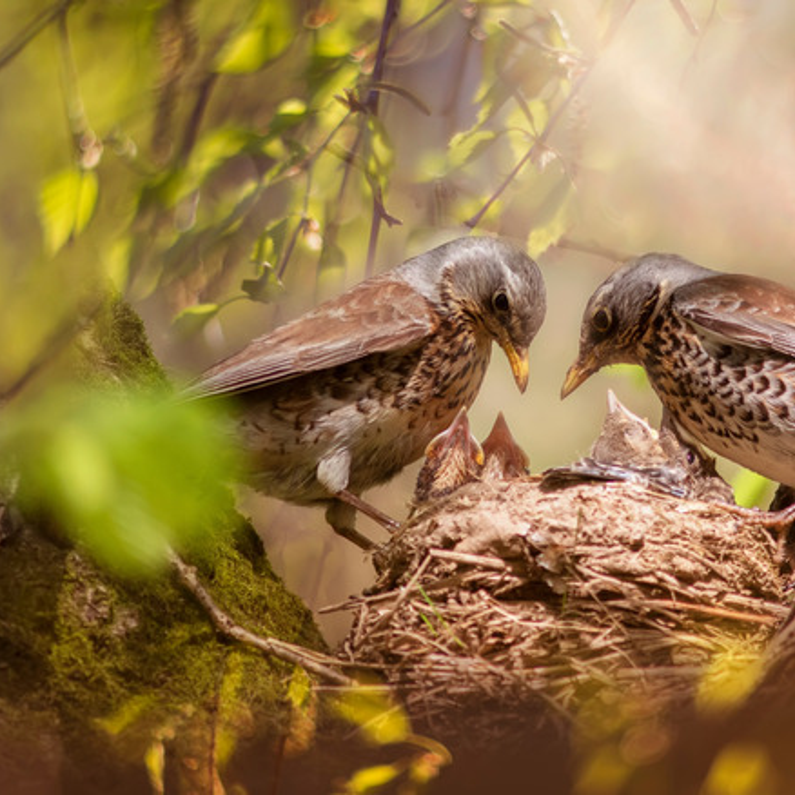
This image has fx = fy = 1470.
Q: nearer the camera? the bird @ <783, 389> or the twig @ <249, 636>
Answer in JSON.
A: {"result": "twig"}
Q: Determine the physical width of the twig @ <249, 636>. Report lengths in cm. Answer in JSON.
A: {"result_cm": 0.5}
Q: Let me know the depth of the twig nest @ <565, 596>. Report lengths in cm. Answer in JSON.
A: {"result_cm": 57.3}
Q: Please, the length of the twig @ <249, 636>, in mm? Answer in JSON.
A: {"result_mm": 81}
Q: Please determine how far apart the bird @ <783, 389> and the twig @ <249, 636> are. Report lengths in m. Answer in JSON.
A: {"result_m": 0.243}
